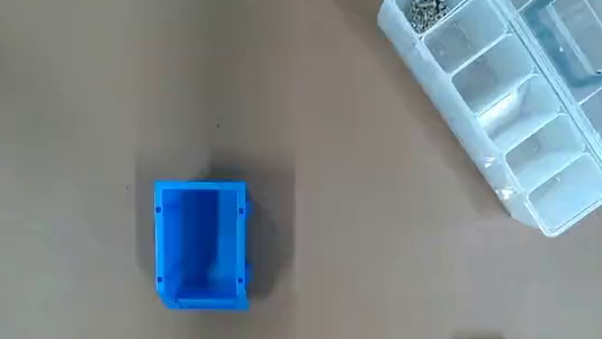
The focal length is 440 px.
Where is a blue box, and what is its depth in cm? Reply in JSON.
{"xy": [199, 216], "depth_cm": 60.8}
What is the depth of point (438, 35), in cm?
56.7
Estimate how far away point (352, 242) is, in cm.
61.6
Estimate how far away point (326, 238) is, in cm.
61.5
